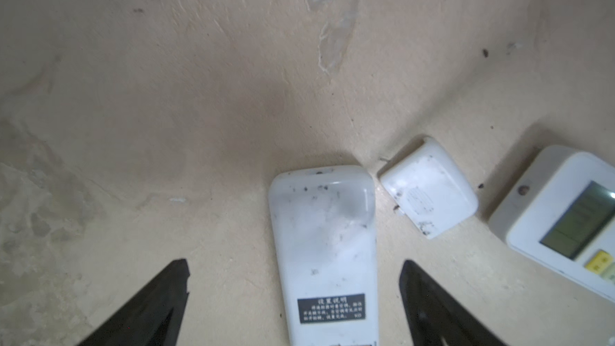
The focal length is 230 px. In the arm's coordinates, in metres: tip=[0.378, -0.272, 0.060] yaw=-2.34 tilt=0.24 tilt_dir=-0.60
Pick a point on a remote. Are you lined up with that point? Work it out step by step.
Remote: at (323, 246)
Spot straight below the gripper: (292, 233)
Offset right in the picture ≈ 0.016 m
Offset up in the picture ≈ -0.007 m
Picture right, in the arm's axes = (cos(yaw), sin(yaw)) = (cos(-2.34), sin(-2.34)) = (-0.696, -0.718)
Picture up, in the arm's axes = (-sin(yaw), cos(yaw)) = (0.718, -0.696)
Move = offset right · picture right + offset up · picture up = 0.016 · (-0.696, -0.718) + (-0.007) · (0.718, -0.696) = (-0.016, -0.007) m
New position = tip + move = (0.378, -0.272) + (-0.016, -0.007) = (0.362, -0.279) m
Distance to move = √((-0.016)² + (-0.007)²) = 0.017 m
Lined up (within 0.02 m)? 0.017 < 0.02, so yes
